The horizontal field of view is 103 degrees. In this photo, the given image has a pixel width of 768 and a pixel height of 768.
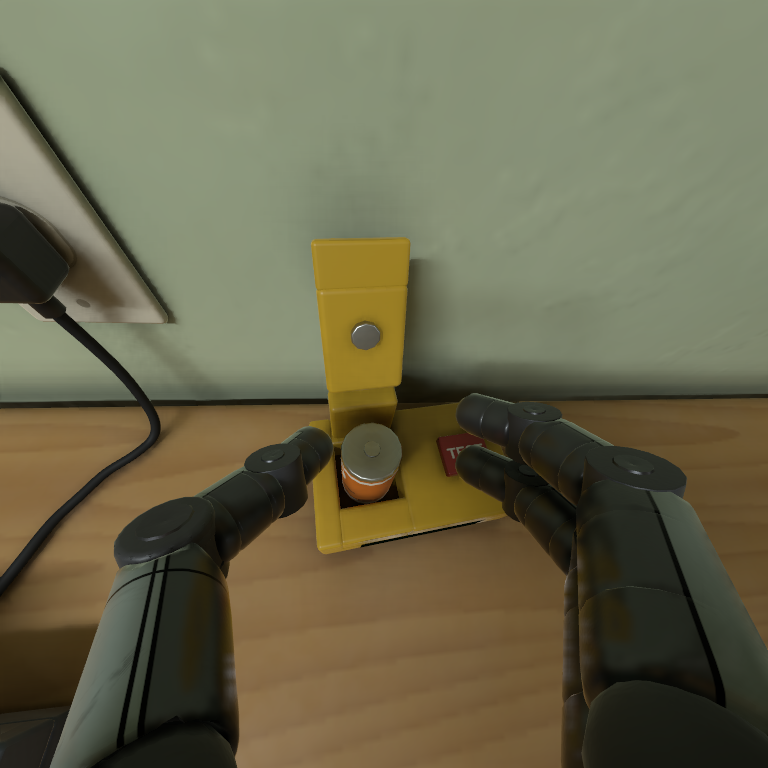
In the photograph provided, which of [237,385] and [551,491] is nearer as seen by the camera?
[551,491]

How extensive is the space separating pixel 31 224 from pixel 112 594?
15.7 centimetres

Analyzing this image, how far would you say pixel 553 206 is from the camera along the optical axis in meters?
0.146

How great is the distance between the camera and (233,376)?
0.248 metres

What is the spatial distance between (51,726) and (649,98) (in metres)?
0.362

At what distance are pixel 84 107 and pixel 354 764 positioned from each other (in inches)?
12.04

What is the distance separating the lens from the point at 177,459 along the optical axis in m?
0.224

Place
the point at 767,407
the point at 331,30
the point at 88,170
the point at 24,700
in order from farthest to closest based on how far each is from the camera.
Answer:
the point at 767,407 → the point at 24,700 → the point at 88,170 → the point at 331,30

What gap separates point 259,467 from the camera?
97 mm

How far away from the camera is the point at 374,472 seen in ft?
0.512

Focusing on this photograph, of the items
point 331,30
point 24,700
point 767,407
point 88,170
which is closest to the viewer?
point 331,30

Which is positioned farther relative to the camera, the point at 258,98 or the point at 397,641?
the point at 397,641

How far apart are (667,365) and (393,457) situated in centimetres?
28.8

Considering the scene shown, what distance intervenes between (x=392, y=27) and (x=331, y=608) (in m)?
0.268

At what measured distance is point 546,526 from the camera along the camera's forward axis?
8.7 centimetres

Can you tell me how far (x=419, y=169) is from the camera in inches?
5.07

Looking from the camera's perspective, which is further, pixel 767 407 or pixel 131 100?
pixel 767 407

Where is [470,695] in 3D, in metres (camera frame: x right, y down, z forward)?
(0.049, 0.176, 0.172)

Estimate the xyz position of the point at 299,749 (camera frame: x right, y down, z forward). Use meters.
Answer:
(-0.043, 0.186, 0.155)

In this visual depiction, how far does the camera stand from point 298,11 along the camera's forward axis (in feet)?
0.297

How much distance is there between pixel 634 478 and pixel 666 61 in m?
0.146

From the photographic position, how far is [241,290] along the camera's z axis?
0.576 feet

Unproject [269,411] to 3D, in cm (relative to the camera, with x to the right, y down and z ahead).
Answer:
(-9.5, 2.3, 25.1)
